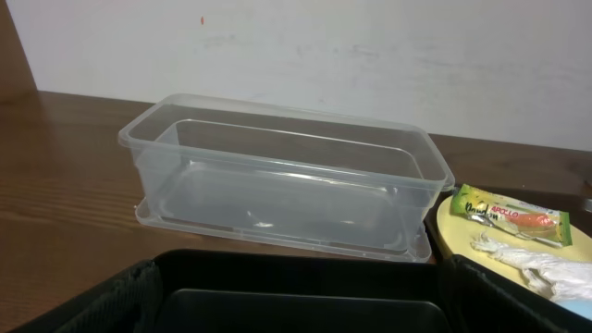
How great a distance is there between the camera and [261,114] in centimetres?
38.4

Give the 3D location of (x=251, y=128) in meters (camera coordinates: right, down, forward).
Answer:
(-0.062, -0.051, 0.394)

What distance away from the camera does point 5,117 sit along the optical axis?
515 millimetres

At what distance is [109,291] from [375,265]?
0.23 metres

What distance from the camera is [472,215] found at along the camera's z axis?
1.230 ft

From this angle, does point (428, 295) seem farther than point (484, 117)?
No

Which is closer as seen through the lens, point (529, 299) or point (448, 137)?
point (529, 299)

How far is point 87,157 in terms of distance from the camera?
1.411 feet

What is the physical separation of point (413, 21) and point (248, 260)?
474 millimetres

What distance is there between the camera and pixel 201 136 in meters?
0.41

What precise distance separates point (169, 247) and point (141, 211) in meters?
0.06

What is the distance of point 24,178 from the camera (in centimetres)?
38.0

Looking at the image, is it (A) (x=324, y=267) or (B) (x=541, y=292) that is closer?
(A) (x=324, y=267)

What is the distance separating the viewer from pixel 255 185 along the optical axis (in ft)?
0.96

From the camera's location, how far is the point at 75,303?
0.07m

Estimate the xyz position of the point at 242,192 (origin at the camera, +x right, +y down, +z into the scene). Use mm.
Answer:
(-55, 26, 300)

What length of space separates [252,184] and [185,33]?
1.266 ft

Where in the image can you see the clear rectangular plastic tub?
[277, 175]
